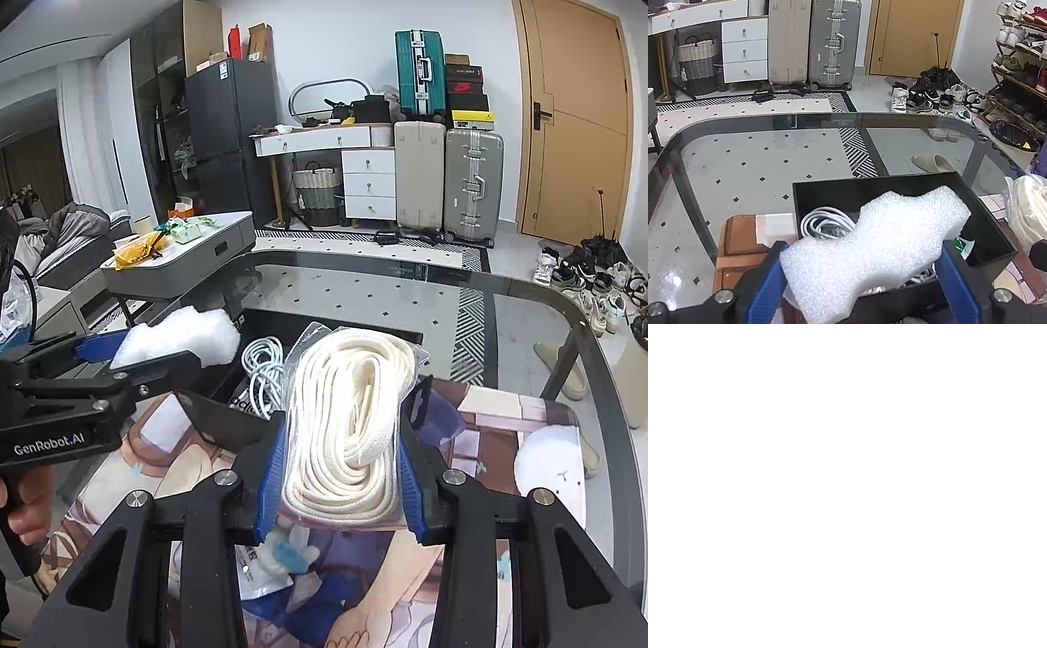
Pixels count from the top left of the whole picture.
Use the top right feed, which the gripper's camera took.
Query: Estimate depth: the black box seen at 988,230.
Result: Approximately 8.4 inches.
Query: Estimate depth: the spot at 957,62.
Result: Approximately 95.1 inches.
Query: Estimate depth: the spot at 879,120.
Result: Approximately 22.5 inches.
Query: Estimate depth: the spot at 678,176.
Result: Approximately 14.6 inches.
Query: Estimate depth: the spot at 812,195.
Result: Approximately 9.4 inches.
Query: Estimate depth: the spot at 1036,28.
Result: Approximately 46.4 inches.
